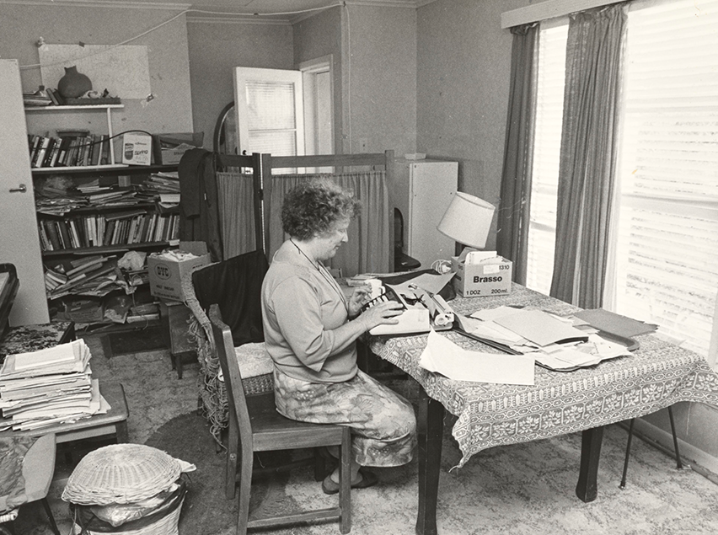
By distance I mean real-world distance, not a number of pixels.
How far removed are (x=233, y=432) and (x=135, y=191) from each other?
2817 millimetres

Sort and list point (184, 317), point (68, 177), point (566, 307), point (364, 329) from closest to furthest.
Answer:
point (364, 329) → point (566, 307) → point (184, 317) → point (68, 177)

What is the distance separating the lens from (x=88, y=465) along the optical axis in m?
2.32

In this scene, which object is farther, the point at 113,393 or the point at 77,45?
the point at 77,45

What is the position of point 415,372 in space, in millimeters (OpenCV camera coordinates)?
(192, 356, 2269)

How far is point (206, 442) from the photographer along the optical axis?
315cm

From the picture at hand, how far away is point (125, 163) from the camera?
4.79 meters

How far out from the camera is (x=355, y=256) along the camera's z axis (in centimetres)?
386

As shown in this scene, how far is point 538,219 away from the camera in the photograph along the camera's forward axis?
3885 mm

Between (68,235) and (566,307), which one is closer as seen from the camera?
(566,307)

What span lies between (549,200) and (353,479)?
1976 millimetres

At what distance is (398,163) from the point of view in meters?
4.63

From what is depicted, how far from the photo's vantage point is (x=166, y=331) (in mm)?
4374

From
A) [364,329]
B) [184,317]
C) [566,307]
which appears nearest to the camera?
[364,329]

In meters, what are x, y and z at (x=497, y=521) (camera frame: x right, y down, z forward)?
(0.52, 0.95, 2.51)

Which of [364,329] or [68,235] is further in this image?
[68,235]

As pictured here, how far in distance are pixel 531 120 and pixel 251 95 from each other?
2439mm

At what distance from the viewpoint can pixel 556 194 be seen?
371 centimetres

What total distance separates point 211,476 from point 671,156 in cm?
244

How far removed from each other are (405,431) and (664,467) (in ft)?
4.12

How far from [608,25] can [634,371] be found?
1748 millimetres

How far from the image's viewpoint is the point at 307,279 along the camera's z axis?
92.4 inches

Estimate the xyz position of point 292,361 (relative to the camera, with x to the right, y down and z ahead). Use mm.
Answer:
(-238, 336, 2405)
